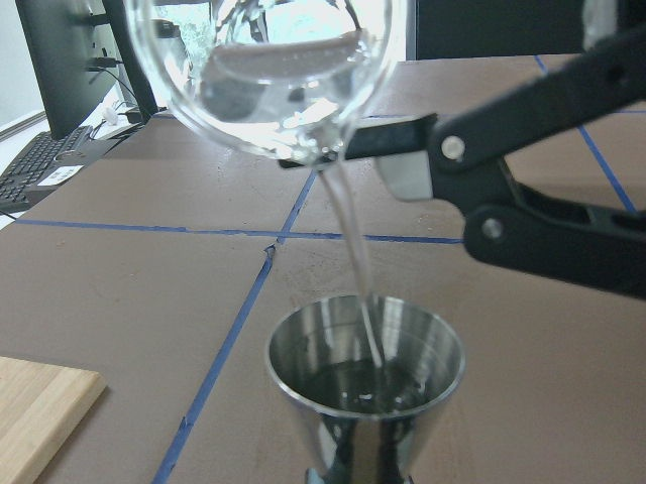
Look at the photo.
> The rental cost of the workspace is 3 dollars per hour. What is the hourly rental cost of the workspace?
The hourly rental cost of the workspace is 3 dollars.
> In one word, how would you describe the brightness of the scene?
Bright
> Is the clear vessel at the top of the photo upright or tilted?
Tilted
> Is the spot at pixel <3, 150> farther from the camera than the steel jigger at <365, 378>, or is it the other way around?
I think the spot at pixel <3, 150>.
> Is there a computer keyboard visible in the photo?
Yes, there is.
